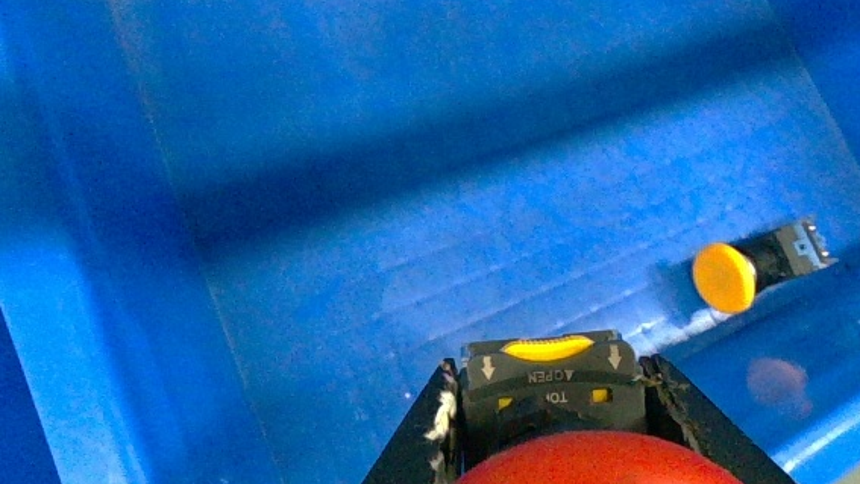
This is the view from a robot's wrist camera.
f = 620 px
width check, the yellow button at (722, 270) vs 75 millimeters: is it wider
No
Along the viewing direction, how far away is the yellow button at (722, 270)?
Approximately 32.1 centimeters
